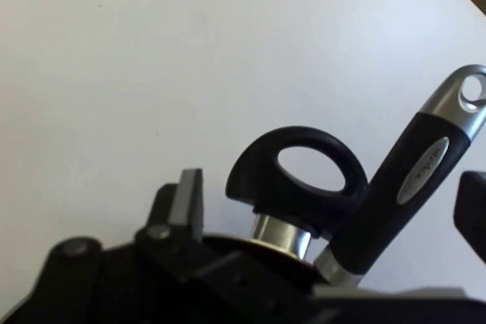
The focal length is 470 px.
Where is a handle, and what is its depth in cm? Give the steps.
Pixel: (430, 147)
Opposite edges: (386, 158), (432, 192)
Size in pixels = √((432 - 386)² + (192 - 158)²) = 57 px
Physical size ≈ 2.7 cm
Distance from the camera = focal length · physical size / size in pixels = 470 · 2.7 / 57 = 22.3 cm
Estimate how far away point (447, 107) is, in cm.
22.3
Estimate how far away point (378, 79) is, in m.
0.430
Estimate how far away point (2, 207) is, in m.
0.327
